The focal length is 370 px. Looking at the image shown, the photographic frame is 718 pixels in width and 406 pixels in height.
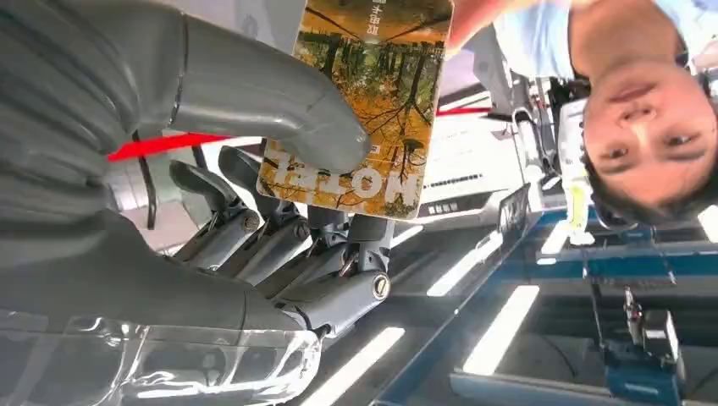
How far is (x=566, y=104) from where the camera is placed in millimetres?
1591

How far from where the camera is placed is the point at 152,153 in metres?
1.254

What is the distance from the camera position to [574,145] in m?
1.602

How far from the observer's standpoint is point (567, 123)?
1599 mm

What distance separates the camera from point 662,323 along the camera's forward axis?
1.585 m

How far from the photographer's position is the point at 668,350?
1.559 m
